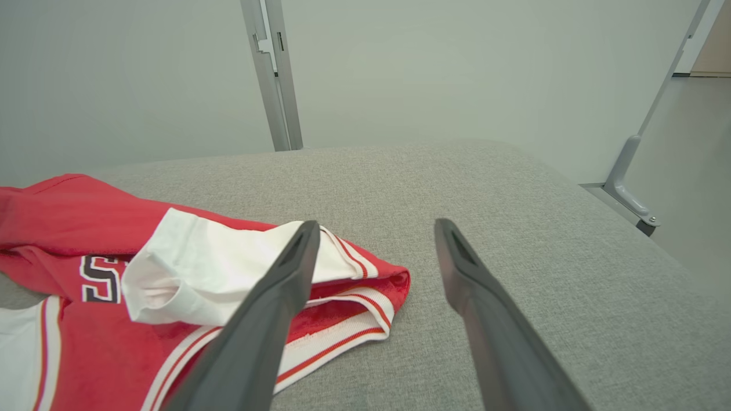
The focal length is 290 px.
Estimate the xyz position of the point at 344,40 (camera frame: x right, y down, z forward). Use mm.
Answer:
(-47, -363, 619)

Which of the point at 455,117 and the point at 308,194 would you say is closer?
the point at 308,194

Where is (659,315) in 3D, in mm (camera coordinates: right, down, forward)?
(222, 83, 204)

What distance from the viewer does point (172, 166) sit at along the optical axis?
1.300 feet

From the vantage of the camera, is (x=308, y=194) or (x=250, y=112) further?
(x=250, y=112)

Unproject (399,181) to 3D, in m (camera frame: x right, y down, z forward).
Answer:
(0.041, -0.030, 0.349)

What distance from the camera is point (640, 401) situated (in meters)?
0.16

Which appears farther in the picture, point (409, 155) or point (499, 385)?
point (409, 155)

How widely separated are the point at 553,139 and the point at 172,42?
988 mm

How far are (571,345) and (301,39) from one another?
2.231 ft

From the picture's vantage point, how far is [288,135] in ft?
2.42

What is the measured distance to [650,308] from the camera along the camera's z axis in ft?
0.68

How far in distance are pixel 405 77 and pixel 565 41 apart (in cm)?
39.3

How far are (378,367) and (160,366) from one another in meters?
0.12

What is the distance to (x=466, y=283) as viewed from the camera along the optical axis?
0.08 metres

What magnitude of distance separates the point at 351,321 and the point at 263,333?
0.14m

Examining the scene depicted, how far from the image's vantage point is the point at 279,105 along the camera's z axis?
684 mm

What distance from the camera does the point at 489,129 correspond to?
0.78m

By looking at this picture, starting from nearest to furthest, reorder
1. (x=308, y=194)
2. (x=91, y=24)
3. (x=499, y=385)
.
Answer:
(x=499, y=385) < (x=308, y=194) < (x=91, y=24)

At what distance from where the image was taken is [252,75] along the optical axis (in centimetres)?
63.3

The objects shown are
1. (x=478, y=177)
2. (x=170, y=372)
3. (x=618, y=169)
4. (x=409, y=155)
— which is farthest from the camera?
(x=618, y=169)

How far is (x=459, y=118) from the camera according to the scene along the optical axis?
75.0 centimetres

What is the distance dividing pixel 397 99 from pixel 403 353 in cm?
63.8
